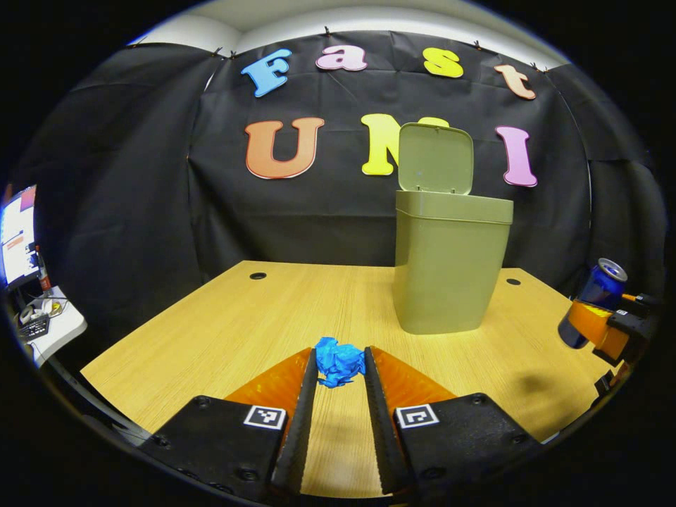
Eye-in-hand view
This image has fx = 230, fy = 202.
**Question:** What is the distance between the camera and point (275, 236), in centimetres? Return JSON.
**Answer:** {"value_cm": 79.7}

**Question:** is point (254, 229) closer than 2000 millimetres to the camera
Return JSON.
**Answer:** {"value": true}

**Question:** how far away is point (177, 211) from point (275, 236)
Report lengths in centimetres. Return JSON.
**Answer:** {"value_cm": 40.9}

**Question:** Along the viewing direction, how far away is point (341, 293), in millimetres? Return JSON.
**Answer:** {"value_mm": 511}

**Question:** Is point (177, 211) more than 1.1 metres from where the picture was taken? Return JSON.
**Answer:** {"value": false}

